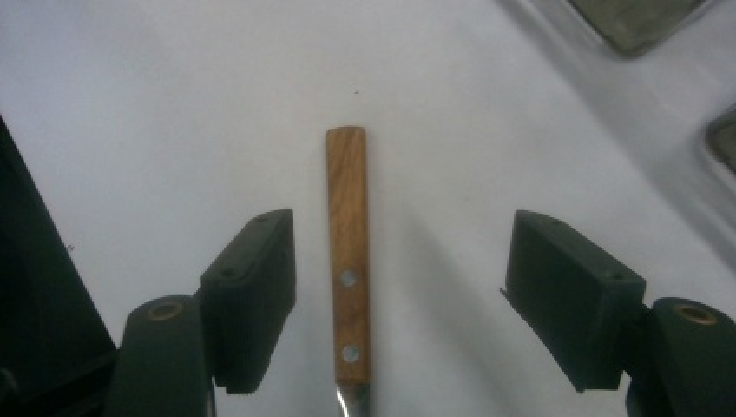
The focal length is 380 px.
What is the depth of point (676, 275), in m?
0.143
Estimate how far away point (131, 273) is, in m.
0.162
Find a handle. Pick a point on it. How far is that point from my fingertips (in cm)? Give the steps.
Where the fingertips would meet: at (397, 230), depth ≈ 11.2 cm
Handle: at (348, 252), depth ≈ 14.3 cm
Ahead = object depth - fingertip depth = 14.3 - 11.2 = 3.1 cm
Right of the fingertips ≈ -1.6 cm
Down from the fingertips ≈ 1.0 cm
Total distance = √(ahead² + right² + down²) = √(3.1² + (-1.6)² + 1.0²) = 3.6 cm
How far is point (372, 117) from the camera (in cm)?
16.5
